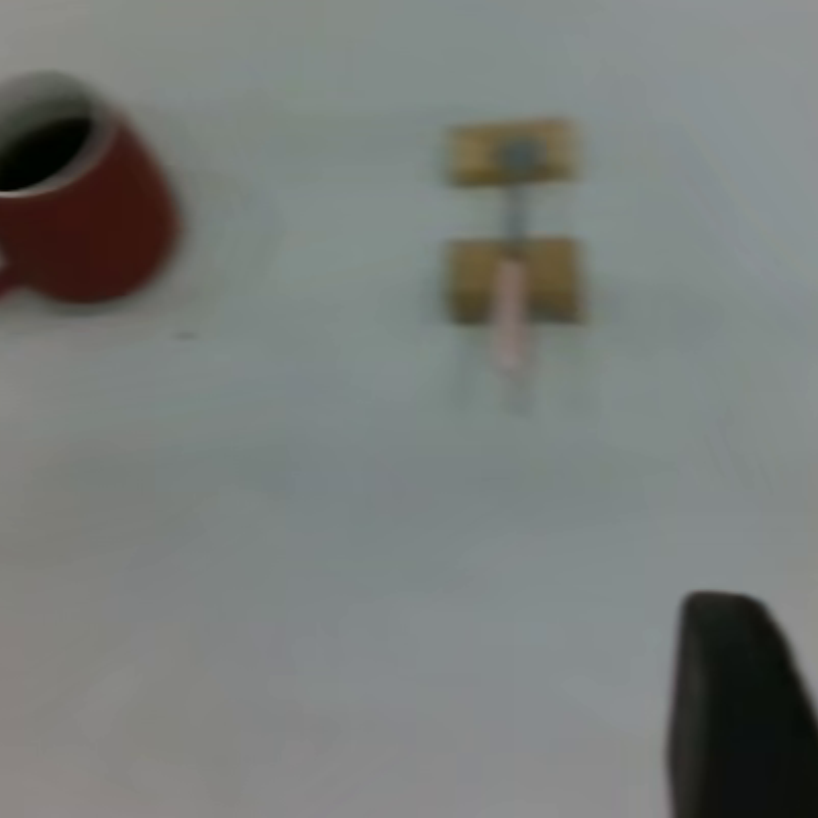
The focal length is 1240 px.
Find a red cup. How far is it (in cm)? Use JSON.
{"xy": [64, 186], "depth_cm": 57.8}
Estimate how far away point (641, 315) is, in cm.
60.2
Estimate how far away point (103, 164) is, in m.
0.59
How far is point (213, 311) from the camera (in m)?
0.64
